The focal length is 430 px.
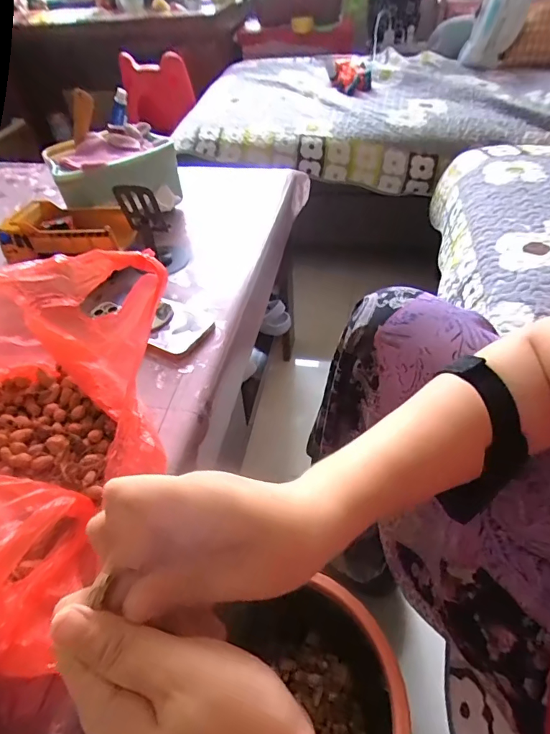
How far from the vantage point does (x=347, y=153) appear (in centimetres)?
115.0

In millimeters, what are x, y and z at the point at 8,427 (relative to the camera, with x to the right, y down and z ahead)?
(-264, 60, 424)

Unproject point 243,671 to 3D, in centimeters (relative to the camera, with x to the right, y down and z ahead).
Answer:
(-1.3, 12.2, 17.1)

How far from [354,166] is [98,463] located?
1.06 meters

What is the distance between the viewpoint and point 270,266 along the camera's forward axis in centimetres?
85.2

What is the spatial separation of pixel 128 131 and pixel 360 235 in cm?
77.6

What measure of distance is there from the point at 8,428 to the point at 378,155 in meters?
1.09

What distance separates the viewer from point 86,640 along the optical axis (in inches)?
6.51

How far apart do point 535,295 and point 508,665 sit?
0.46m

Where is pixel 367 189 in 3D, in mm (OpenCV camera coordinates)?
(257, -491, 1181)

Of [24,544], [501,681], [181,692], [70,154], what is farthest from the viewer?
[70,154]

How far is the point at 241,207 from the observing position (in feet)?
3.32

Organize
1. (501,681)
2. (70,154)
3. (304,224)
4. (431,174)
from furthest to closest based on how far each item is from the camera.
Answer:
(304,224) > (431,174) > (70,154) > (501,681)

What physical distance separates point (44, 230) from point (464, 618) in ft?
2.27

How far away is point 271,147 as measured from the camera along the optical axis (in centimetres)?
119.8

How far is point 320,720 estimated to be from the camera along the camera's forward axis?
522 mm

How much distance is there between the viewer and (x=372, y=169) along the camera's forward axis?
1.16 metres

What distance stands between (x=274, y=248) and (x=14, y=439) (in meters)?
0.54

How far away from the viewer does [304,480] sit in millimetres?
255

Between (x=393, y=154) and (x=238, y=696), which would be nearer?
(x=238, y=696)

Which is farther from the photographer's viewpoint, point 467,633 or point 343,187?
point 343,187

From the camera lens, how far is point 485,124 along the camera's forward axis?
3.638ft

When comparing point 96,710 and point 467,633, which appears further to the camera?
point 467,633
